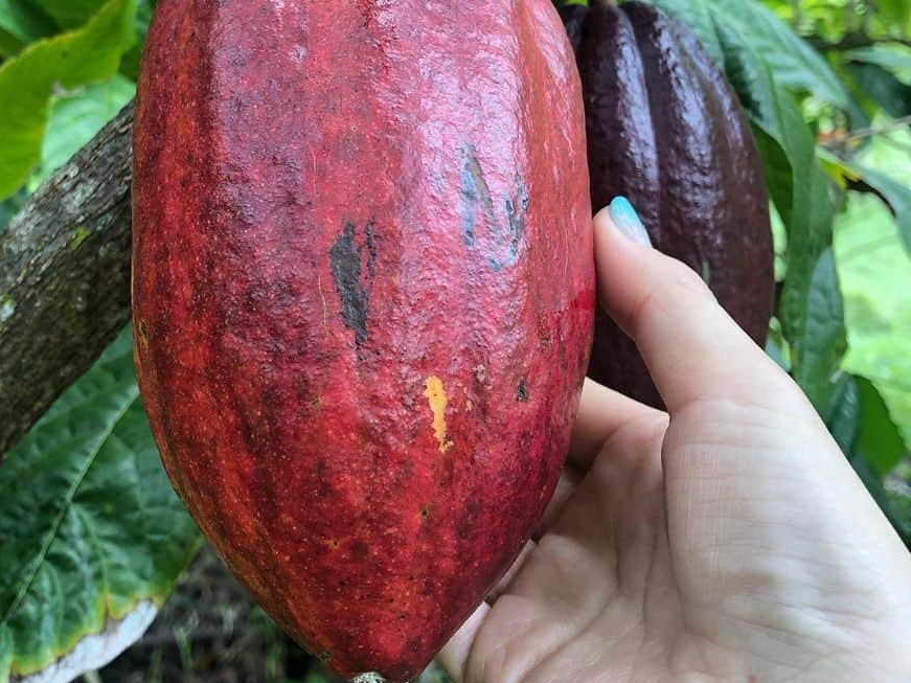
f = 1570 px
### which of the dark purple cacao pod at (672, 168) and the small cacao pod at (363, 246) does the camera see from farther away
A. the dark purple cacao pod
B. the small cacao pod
A

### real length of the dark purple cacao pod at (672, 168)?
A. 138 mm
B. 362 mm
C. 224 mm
A

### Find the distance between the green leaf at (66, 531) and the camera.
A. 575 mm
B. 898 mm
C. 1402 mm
A

